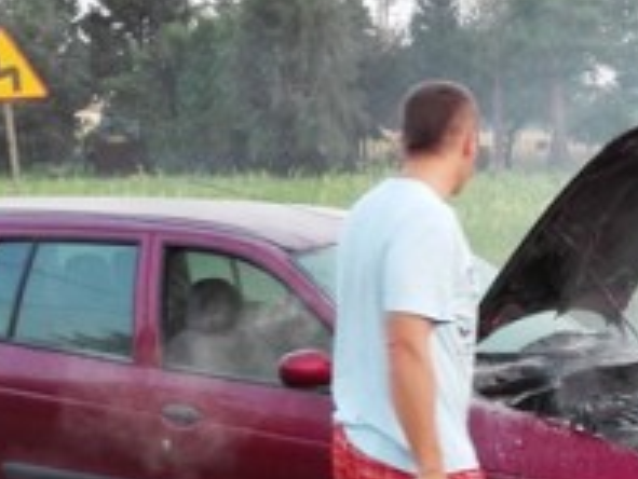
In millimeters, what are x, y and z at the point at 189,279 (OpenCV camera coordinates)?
(-494, 156, 6230)

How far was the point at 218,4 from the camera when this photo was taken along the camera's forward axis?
50655 millimetres

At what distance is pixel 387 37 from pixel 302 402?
41148 mm

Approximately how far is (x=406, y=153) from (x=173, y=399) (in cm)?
236

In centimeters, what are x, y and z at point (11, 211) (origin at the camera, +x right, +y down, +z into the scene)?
(-129, -11, 689)

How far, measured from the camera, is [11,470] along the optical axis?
6.49 meters

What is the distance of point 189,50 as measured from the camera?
5224 centimetres

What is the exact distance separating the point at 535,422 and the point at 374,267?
1.69m

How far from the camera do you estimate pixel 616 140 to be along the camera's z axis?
5.35 metres

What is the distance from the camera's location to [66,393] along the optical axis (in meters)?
6.30

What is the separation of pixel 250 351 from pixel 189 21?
52089 millimetres

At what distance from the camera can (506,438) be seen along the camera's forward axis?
527 cm

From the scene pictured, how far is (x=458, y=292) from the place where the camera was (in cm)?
377

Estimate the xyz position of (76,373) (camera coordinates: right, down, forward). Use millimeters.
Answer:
(-936, 521, 6299)

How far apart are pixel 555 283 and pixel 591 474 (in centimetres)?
91

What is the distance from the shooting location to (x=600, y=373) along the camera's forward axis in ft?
19.2

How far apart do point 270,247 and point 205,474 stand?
0.87 meters

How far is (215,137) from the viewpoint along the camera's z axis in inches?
1944
